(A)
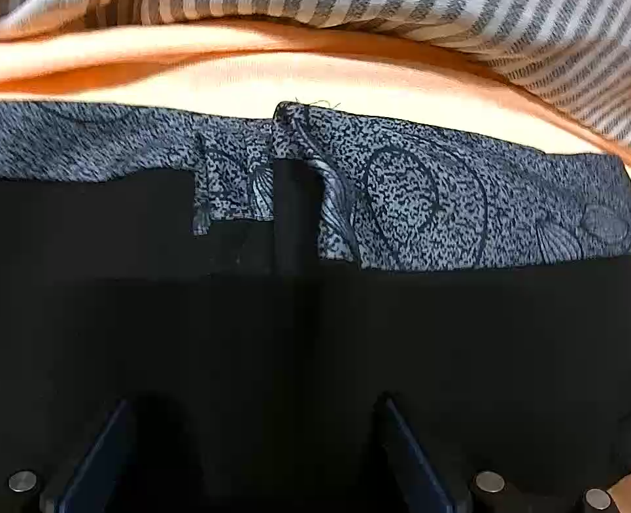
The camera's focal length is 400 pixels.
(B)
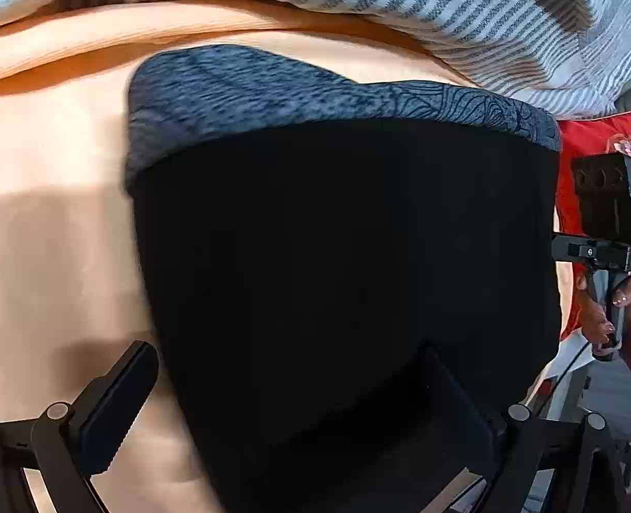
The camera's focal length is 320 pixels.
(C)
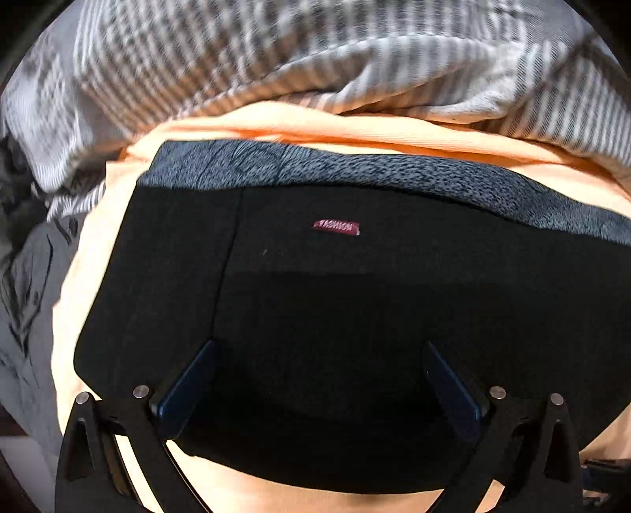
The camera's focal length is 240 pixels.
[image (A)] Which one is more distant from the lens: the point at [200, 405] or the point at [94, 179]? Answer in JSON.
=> {"value": "point at [94, 179]"}
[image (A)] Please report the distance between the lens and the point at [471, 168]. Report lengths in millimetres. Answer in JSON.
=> {"value_mm": 130}
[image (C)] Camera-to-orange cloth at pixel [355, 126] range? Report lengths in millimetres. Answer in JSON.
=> {"value_mm": 137}
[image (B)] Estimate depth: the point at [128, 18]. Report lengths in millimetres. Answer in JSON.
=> {"value_mm": 86}
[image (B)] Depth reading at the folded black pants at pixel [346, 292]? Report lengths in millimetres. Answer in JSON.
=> {"value_mm": 111}
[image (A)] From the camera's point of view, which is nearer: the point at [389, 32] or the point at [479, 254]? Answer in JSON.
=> {"value": "point at [479, 254]"}
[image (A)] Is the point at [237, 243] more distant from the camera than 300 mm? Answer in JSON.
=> {"value": false}
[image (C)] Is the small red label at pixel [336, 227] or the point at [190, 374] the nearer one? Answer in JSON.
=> {"value": "point at [190, 374]"}
